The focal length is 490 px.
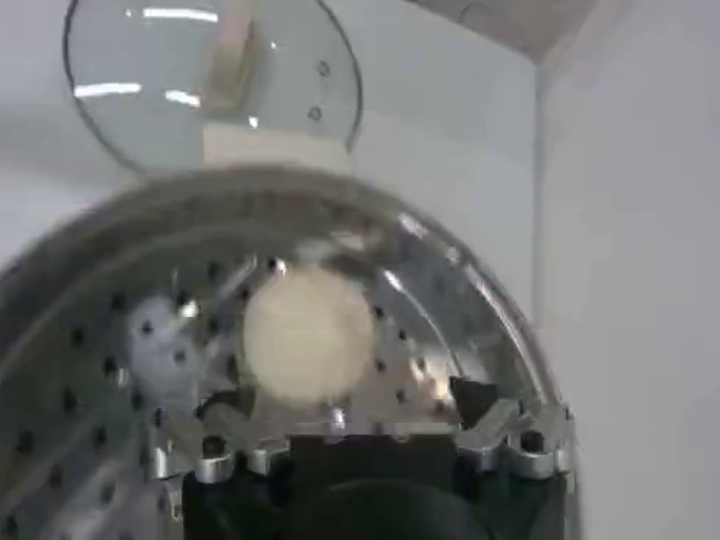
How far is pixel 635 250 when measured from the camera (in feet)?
1.54

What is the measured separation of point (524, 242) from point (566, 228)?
0.05 metres

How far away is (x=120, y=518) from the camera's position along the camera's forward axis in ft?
0.71

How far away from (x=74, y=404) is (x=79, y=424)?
0.01 meters

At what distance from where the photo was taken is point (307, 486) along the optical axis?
12.1 cm

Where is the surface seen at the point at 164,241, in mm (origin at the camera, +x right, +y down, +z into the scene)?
(-100, -15, 245)

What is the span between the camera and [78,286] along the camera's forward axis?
219mm

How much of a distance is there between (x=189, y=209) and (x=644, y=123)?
1.524 feet

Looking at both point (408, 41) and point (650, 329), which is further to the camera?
point (408, 41)

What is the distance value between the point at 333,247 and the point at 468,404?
0.13 meters

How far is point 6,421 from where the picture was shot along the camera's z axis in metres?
0.20

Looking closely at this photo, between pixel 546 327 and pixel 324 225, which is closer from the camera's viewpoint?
pixel 324 225

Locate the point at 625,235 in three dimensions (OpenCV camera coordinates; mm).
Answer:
(257, -33, 482)

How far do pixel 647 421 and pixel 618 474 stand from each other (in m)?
0.06

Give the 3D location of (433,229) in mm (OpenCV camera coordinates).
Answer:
(39, -21, 264)

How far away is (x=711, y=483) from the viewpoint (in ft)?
1.20

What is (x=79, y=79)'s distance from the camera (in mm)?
425

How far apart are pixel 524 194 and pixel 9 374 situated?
20.78 inches

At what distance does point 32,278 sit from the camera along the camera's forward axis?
18.4 cm

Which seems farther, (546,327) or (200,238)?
(546,327)

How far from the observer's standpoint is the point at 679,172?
1.471ft

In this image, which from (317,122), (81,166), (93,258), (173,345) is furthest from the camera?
(317,122)

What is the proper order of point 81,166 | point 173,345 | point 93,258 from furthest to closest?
1. point 81,166
2. point 173,345
3. point 93,258
